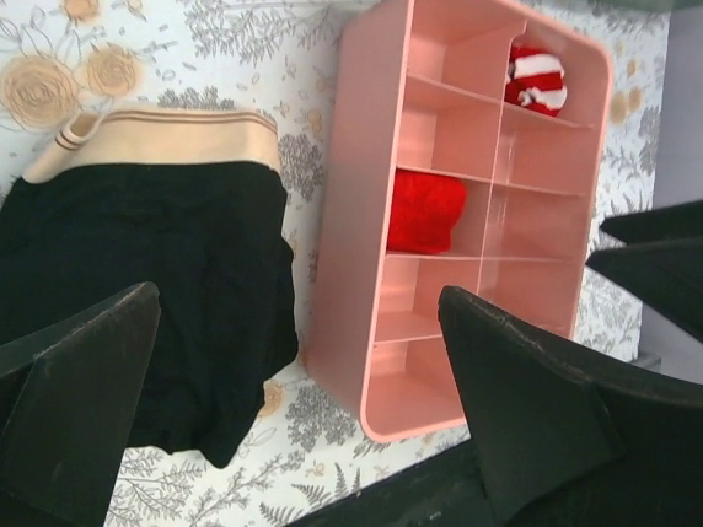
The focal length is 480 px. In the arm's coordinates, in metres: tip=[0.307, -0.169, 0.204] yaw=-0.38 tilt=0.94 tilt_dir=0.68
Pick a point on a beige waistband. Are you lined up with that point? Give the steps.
Beige waistband: at (133, 134)
Going straight down, the gripper lands at: (145, 243)
Offset right in the picture ≈ -0.005 m
Offset up in the picture ≈ 0.065 m
Picture right, in the arm's axes = (cos(yaw), sin(yaw)) = (cos(-0.38), sin(-0.38)) = (0.929, -0.371)
Picture up, in the arm's axes = (-sin(yaw), cos(yaw)) = (0.371, 0.929)
Move = offset right · picture right + offset up · picture up = -0.005 · (0.929, -0.371) + 0.065 · (0.371, 0.929) = (0.019, 0.062) m
Goal = tip + move = (0.307, -0.169) + (0.019, 0.062) = (0.326, -0.107) m
Distance to move = √(0.019² + 0.062²) = 0.065 m
Lined up (within 0.02 m)? 0.065 ≥ 0.02, so no
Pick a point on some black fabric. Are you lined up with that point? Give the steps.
Black fabric: at (191, 229)
Going straight down, the gripper lands at: (145, 243)
Offset right in the picture ≈ 0.025 m
Offset up in the picture ≈ 0.008 m
Picture right, in the arm's axes = (cos(yaw), sin(yaw)) = (cos(-0.38), sin(-0.38)) = (0.929, -0.371)
Picture up, in the arm's axes = (-sin(yaw), cos(yaw)) = (0.371, 0.929)
Move = offset right · picture right + offset up · picture up = 0.025 · (0.929, -0.371) + 0.008 · (0.371, 0.929) = (0.026, -0.002) m
Goal = tip + move = (0.307, -0.169) + (0.026, -0.002) = (0.333, -0.171) m
Distance to move = √(0.026² + (-0.002)²) = 0.026 m
Lined up (within 0.02 m)? 0.026 ≥ 0.02, so no
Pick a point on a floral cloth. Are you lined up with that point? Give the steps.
Floral cloth: at (39, 28)
Going straight down, the gripper lands at: (145, 243)
Offset right in the picture ≈ -0.052 m
Offset up in the picture ≈ 0.118 m
Picture right, in the arm's axes = (cos(yaw), sin(yaw)) = (cos(-0.38), sin(-0.38)) = (0.929, -0.371)
Picture up, in the arm's axes = (-sin(yaw), cos(yaw)) = (0.371, 0.929)
Move = offset right · picture right + offset up · picture up = -0.052 · (0.929, -0.371) + 0.118 · (0.371, 0.929) = (-0.005, 0.129) m
Goal = tip + move = (0.307, -0.169) + (-0.005, 0.129) = (0.302, -0.040) m
Distance to move = √((-0.005)² + 0.129²) = 0.129 m
Lined up (within 0.02 m)? 0.129 ≥ 0.02, so no
